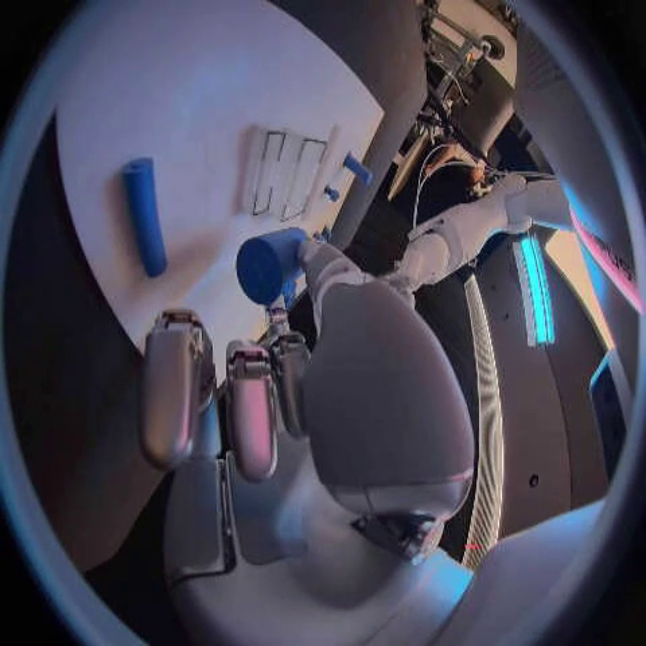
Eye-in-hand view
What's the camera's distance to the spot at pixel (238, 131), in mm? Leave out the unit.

83

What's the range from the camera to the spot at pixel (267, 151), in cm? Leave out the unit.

10.0

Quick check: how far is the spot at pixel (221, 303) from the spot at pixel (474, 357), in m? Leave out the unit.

2.750

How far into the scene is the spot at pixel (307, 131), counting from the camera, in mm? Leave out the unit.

132

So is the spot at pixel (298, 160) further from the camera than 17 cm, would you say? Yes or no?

no

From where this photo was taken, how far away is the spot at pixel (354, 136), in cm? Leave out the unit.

20.3

